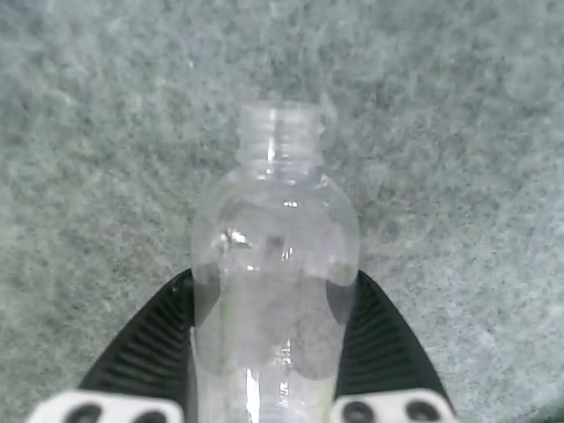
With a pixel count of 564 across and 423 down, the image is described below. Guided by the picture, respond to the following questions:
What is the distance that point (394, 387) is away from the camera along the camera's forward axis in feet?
0.27

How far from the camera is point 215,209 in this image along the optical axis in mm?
118

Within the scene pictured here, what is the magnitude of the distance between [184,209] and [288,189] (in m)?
0.04

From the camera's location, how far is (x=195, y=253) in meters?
0.13

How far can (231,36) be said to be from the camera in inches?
4.36

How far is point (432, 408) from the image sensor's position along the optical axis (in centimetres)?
7.6

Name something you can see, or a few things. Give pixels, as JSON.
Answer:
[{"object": "clear bottle", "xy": [274, 264]}]

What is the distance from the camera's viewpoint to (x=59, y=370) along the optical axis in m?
0.14

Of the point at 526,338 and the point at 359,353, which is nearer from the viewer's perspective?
the point at 359,353

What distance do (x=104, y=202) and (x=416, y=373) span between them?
3.95 inches

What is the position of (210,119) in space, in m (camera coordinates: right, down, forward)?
(-0.024, -0.028, 0.118)

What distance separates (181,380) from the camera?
8.4cm

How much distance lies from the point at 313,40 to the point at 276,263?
6.5 centimetres

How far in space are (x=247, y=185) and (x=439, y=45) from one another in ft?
0.23

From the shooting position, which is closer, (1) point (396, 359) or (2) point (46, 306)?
(1) point (396, 359)

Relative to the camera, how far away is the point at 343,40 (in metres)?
0.11

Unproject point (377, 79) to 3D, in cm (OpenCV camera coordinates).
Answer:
(2.6, -3.9, 11.7)
